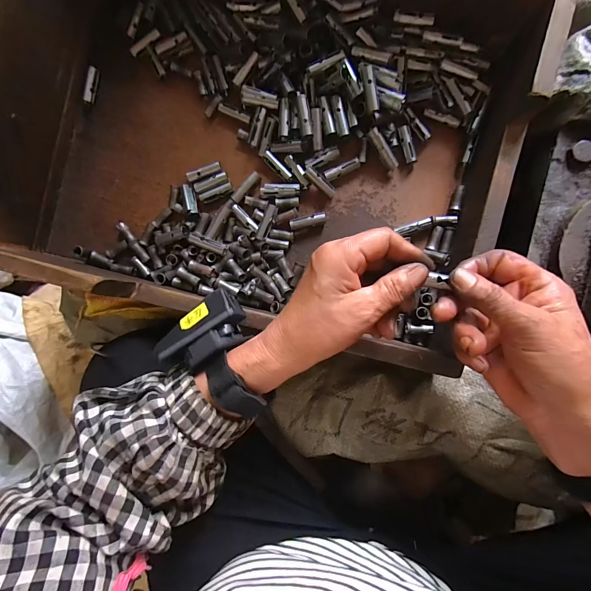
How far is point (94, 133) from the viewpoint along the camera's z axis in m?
0.353

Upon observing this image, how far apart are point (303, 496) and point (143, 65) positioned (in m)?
0.510

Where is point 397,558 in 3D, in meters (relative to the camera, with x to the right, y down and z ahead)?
(0.095, 0.246, 0.298)

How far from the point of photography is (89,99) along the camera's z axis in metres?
0.344

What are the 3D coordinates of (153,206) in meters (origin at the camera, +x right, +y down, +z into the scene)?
(-0.156, -0.098, 0.349)

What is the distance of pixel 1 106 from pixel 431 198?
401mm

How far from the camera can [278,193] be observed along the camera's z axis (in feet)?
1.073

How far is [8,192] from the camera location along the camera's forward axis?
0.299 meters

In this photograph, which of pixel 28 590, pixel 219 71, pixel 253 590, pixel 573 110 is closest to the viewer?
pixel 28 590

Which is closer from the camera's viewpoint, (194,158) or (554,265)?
(554,265)

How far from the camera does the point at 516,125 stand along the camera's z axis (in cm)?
26.4

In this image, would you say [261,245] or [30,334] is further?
[30,334]

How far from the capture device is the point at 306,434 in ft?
1.097

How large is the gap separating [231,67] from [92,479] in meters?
0.384

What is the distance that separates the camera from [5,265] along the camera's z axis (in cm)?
26.4

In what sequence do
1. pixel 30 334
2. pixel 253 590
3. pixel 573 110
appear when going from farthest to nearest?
pixel 30 334 > pixel 573 110 > pixel 253 590

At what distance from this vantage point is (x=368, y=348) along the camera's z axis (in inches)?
11.19

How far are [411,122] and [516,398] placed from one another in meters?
0.264

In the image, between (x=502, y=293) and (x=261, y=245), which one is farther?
(x=261, y=245)

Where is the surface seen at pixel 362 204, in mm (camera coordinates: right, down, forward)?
(70, -94, 331)

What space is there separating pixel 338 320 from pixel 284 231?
0.490 feet

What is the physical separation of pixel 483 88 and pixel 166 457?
431 mm

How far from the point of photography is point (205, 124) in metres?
0.342
